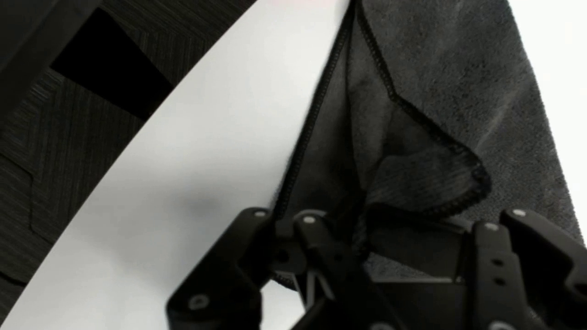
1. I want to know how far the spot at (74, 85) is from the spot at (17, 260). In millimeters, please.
Estimated: 484 mm.
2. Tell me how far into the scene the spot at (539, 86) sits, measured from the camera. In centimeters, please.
About 22.8 cm from the camera.
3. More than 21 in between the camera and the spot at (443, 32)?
No.
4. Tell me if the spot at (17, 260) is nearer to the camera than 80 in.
Yes.
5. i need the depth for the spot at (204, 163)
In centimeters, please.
Somewhere near 20.4 cm.
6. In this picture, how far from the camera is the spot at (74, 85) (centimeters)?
92.0 cm.
